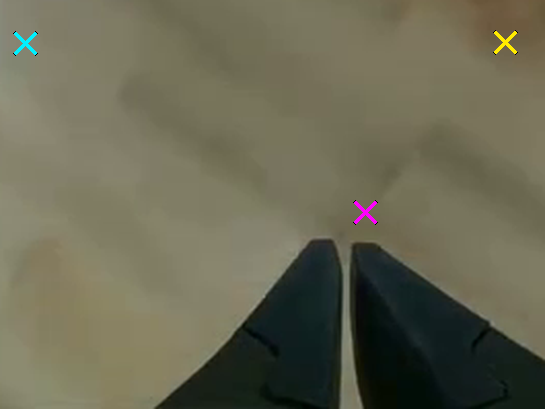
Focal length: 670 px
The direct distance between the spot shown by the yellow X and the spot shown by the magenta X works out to 115 mm.
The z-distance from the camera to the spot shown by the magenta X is 353 mm.
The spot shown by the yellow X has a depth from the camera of 339 mm.
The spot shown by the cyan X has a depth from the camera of 388 mm.
